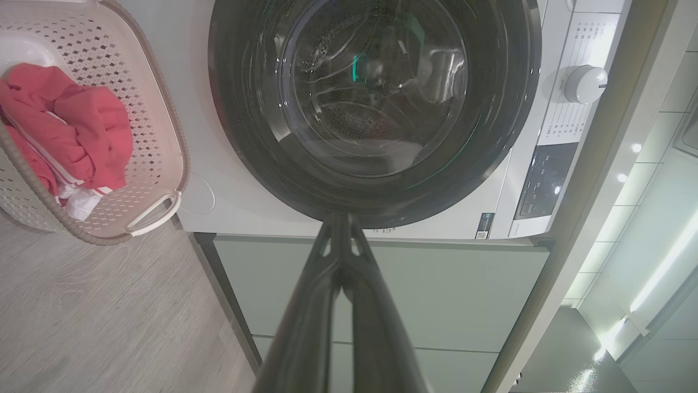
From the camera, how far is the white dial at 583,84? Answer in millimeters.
Roughly 393 millimeters.
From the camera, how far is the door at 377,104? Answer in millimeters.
Roughly 480 millimeters.
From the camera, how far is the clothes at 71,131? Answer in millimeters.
Roughly 325 millimeters.
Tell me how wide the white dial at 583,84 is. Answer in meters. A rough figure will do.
0.06 meters wide.
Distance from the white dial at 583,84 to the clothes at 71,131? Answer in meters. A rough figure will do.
Close to 0.73 meters.
